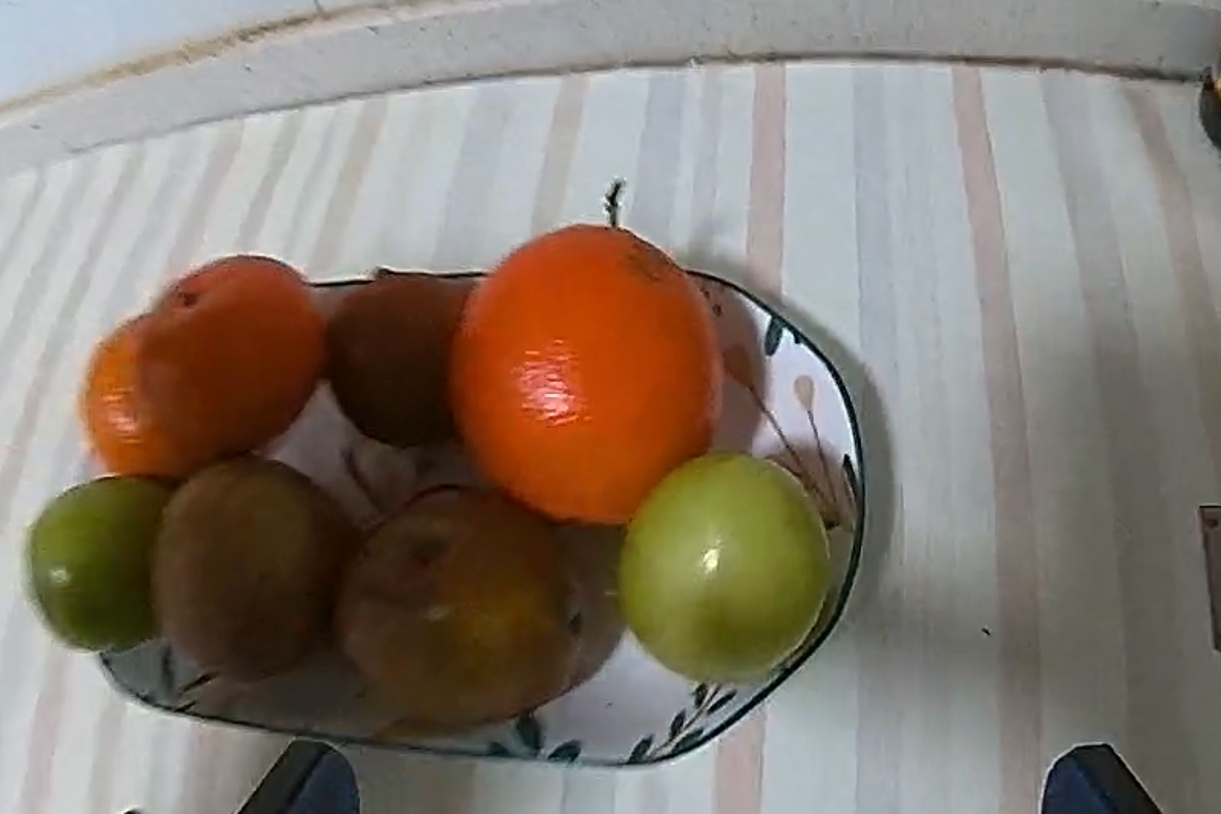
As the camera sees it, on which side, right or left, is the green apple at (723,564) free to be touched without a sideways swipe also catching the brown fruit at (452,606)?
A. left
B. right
B
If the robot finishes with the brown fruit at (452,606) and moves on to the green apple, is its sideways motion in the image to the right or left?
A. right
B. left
A
